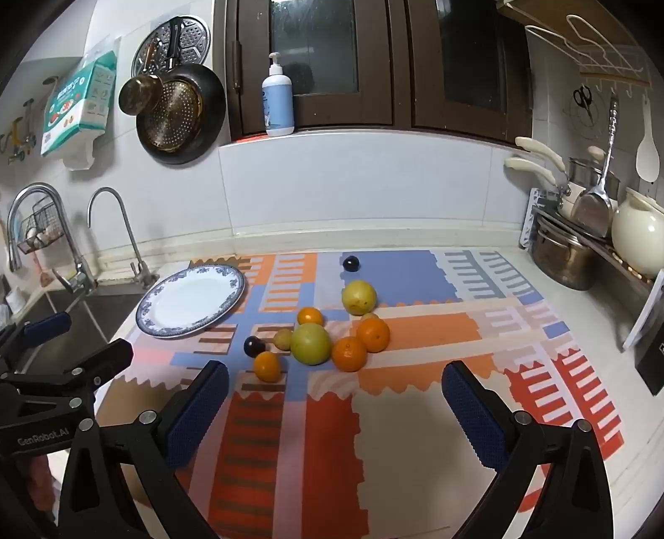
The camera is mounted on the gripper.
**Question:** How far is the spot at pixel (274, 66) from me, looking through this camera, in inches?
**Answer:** 15.3

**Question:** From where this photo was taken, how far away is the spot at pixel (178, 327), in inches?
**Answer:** 13.6

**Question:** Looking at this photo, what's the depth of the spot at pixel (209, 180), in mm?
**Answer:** 493

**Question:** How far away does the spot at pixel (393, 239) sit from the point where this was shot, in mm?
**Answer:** 553

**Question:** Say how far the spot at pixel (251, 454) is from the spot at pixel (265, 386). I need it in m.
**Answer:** 0.085

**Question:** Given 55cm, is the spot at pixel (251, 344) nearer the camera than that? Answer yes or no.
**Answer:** yes

